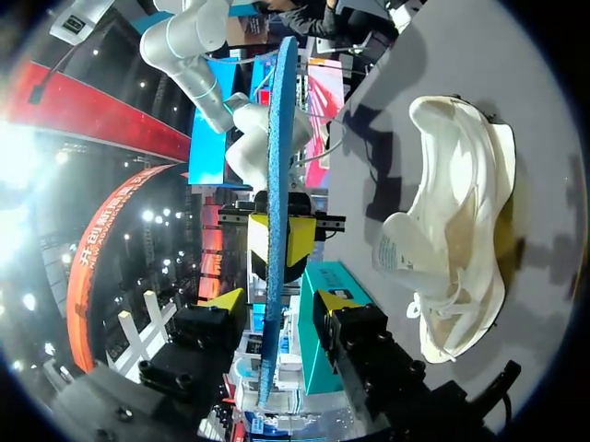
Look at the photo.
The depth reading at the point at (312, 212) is 0.7ft.
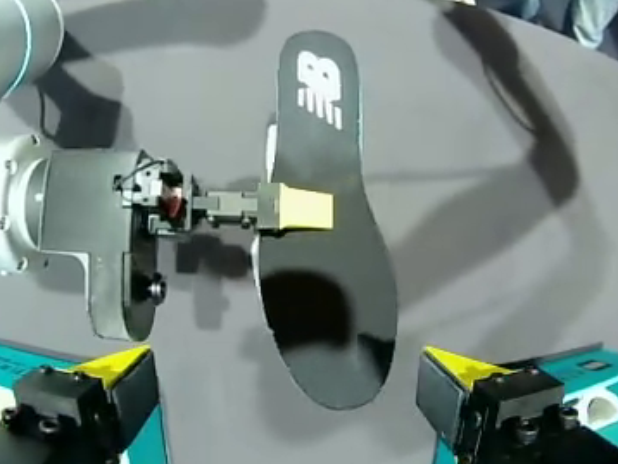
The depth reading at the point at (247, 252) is 1.5ft.
